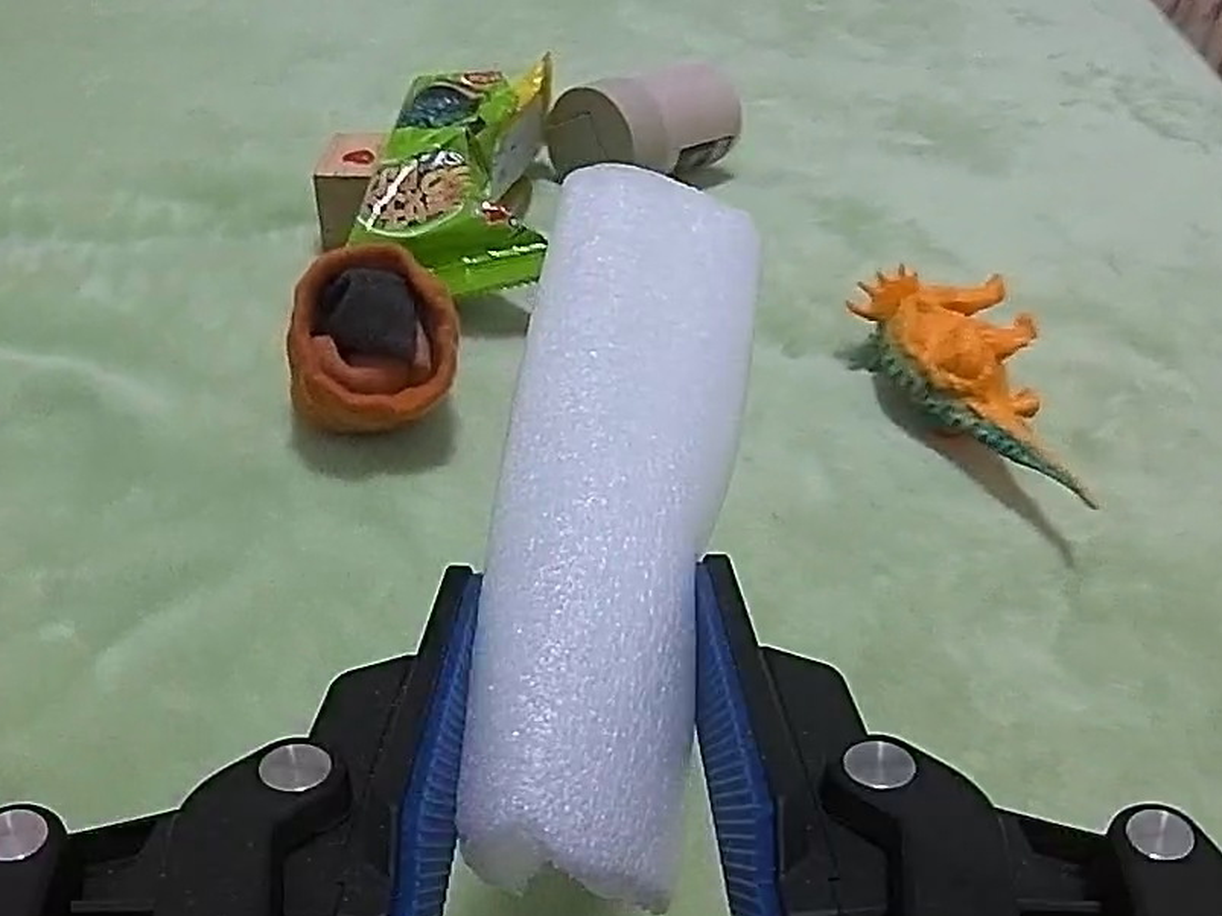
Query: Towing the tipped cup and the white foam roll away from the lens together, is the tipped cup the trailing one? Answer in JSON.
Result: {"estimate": "no"}
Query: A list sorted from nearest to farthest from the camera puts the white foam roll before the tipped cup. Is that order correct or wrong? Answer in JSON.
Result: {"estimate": "correct"}
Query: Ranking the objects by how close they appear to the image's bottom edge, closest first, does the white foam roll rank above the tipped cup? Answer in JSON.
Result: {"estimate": "yes"}
